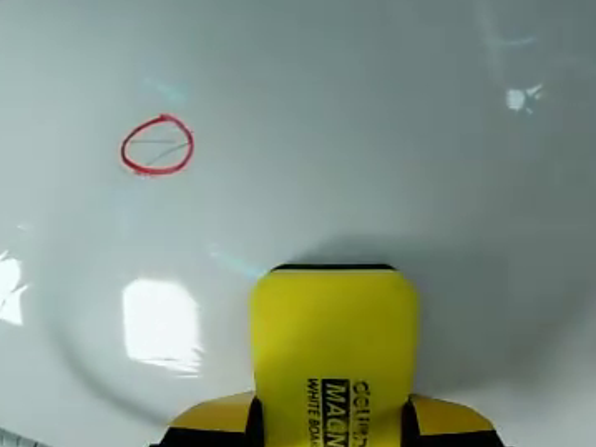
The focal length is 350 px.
### How far from the camera would you say pixel (105, 426) is?
0.136 m

### 0.3 m — is pixel (251, 37) closer than that to the camera?
yes

### How far back from the lens is pixel (402, 73)?
0.123 m

### In this picture, how far from the camera is the eraser at (334, 397)?
0.092 m

### depth of pixel (381, 30)
0.124 m

### What's the 3D distance the eraser at (334, 397) to pixel (402, 73)?
0.117 m

### camera to pixel (283, 145) distance pls
0.128 m

### If I'm looking through this camera, how far away is pixel (243, 318)?
0.128 m

